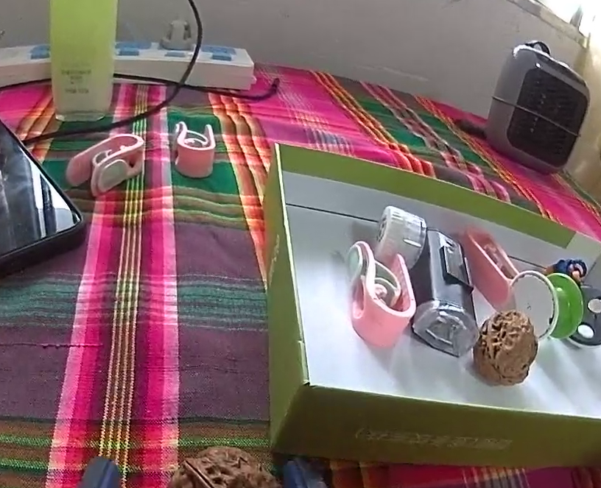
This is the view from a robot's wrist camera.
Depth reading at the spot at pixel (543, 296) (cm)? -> 19.6
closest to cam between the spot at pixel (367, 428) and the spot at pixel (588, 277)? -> spot at pixel (367, 428)
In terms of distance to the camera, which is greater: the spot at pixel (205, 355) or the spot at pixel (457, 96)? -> spot at pixel (457, 96)
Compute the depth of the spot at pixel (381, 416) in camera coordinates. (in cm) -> 11.7
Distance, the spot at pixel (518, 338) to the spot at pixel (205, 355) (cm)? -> 12.2
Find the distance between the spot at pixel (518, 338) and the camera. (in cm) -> 16.5
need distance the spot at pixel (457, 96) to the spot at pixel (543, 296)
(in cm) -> 56.5
